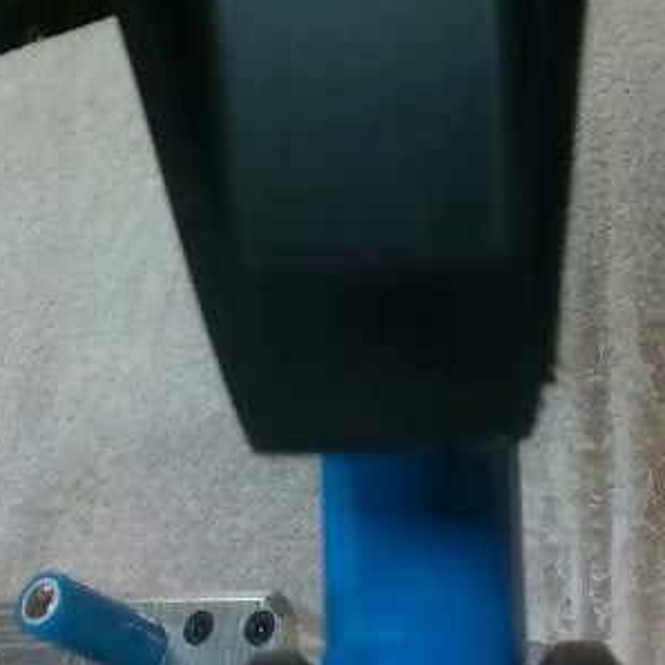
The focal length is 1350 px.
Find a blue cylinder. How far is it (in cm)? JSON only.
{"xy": [63, 612], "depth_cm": 37.3}
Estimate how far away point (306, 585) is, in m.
0.463
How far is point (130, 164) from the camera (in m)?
0.616
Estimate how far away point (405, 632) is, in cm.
9.8
